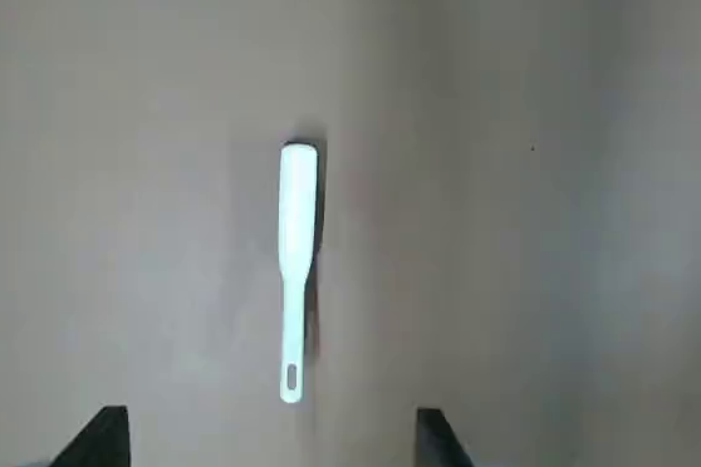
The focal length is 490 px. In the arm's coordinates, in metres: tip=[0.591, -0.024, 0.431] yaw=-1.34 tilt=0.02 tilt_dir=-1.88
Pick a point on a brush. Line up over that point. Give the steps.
Brush: pixel (295, 266)
Spot straight below the gripper: (292, 255)
Gap right in the picture ≈ 0.003 m
Gap up in the picture ≈ -0.012 m
Picture right, in the arm's axes = (cos(yaw), sin(yaw)) = (cos(-1.34), sin(-1.34)) = (0.229, -0.973)
Picture up, in the arm's axes = (-sin(yaw), cos(yaw)) = (0.973, 0.229)
Move = gap right × picture right + gap up × picture up = 0.003 × (0.229, -0.973) + (-0.012) × (0.973, 0.229) = (-0.011, -0.006) m
Goal = tip + move = (0.591, -0.024) + (-0.011, -0.006) = (0.580, -0.030) m
Length of the move = √((-0.011)² + (-0.006)²) = 0.013 m
Lined up already (within 0.02 m)? 0.013 < 0.02, so yes
